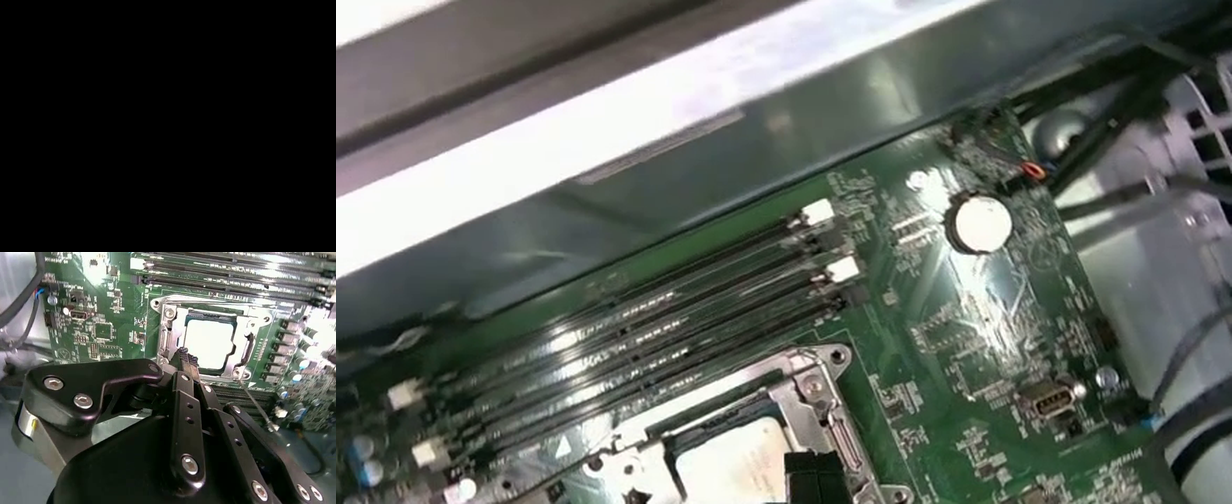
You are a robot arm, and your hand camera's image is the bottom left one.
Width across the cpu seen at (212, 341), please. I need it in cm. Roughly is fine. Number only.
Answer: 4
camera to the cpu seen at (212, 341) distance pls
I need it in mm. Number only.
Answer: 179
